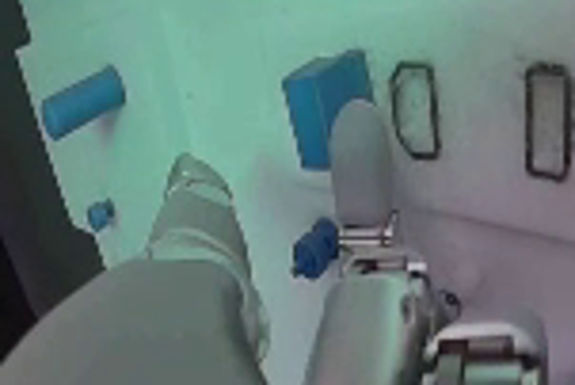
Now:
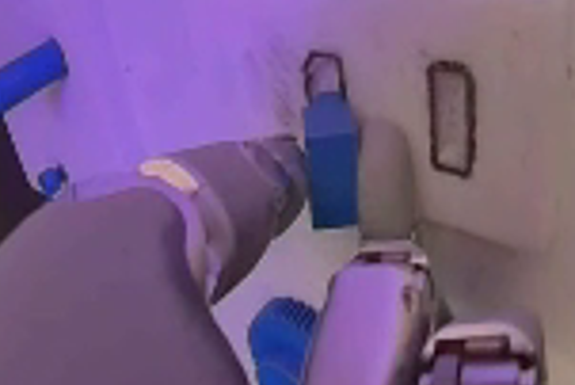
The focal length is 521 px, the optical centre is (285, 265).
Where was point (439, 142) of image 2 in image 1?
[535, 148]
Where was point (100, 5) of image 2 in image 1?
[164, 32]
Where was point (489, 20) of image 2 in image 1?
out of view
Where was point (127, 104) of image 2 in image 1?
[189, 134]
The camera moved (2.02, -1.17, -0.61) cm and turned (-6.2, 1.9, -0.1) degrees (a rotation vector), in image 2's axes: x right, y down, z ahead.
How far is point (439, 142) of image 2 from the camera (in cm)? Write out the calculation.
In image 1: (535, 148)
Lens distortion: too large to triangulate
Depth by eye: about 12.7 cm
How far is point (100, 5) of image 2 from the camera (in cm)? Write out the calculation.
In image 1: (164, 32)
Lens distortion: too large to triangulate
Depth by eye: about 19.3 cm
